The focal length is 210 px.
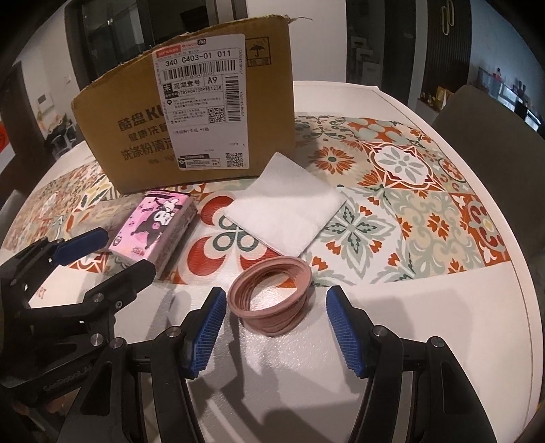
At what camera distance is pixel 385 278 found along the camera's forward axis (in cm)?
13.0

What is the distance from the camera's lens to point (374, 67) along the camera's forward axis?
2154 millimetres

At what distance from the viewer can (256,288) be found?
135mm

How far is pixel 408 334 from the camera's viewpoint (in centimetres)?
10.4

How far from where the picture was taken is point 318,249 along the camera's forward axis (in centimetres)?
15.0

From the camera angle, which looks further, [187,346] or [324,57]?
[324,57]

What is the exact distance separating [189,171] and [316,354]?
0.195 meters

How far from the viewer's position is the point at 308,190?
178 millimetres

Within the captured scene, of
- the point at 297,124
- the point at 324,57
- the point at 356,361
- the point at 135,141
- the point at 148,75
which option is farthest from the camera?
the point at 324,57

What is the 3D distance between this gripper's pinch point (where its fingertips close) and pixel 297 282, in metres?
0.014

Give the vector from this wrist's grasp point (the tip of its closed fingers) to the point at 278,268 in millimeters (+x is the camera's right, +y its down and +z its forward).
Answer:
(1, -15, 4)

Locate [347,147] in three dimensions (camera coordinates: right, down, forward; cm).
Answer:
(8.8, -10.8, 23.3)

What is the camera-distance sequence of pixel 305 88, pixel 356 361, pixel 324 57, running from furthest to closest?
pixel 324 57 → pixel 305 88 → pixel 356 361

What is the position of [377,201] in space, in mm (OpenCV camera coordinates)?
(92, -30, 174)

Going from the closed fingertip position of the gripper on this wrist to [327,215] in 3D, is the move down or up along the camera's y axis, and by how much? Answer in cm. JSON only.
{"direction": "up", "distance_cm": 5.2}

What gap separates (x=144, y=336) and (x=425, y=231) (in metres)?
0.239

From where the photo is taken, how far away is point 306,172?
0.182 meters

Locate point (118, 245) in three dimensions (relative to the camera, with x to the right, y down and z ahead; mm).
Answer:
(-122, 8, 130)

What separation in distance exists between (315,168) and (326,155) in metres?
0.030

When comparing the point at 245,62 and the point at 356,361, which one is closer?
the point at 356,361

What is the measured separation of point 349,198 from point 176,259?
0.510ft

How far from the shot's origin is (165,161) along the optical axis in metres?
0.182

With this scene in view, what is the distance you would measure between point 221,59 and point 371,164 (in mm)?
184

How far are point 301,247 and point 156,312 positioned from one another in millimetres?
117

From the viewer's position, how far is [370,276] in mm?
132

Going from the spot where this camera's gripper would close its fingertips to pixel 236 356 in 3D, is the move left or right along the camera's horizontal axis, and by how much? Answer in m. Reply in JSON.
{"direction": "left", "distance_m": 0.025}

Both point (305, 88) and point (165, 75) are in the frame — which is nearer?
point (165, 75)
